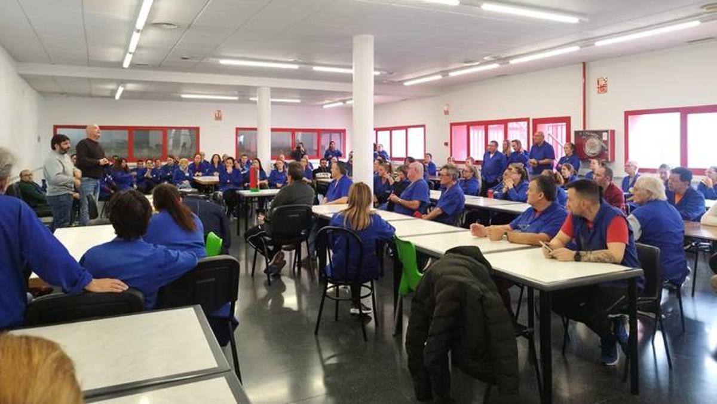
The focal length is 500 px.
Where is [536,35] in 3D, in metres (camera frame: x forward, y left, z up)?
(7.63, -2.70, 2.52)

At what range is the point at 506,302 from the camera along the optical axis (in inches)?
115

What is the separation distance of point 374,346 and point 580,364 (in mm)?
1335

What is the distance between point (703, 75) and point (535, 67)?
10.1ft

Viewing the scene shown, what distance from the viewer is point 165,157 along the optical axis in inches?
637

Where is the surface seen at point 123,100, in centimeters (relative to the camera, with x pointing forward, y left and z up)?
(1573, 733, 315)

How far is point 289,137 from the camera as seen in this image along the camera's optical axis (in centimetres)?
1816

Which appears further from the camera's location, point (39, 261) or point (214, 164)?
point (214, 164)

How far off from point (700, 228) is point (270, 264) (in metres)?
4.18

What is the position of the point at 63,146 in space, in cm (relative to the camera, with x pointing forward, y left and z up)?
(589, 345, 64)

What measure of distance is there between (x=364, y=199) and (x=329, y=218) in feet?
4.84

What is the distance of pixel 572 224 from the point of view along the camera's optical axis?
3.21m

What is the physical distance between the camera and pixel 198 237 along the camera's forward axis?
10.0ft

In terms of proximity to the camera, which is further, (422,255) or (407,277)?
(422,255)

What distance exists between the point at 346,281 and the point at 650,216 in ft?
7.46

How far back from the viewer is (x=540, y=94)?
1088cm

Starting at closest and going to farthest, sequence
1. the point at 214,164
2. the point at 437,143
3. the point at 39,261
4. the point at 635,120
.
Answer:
the point at 39,261, the point at 635,120, the point at 214,164, the point at 437,143

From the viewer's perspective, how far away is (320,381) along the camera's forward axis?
118 inches

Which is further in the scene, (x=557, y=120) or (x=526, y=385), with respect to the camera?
(x=557, y=120)

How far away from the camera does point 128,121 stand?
15.9 m

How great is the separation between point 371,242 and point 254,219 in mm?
6349

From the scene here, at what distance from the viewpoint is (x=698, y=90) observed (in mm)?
8195

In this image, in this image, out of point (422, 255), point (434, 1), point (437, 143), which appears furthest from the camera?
point (437, 143)
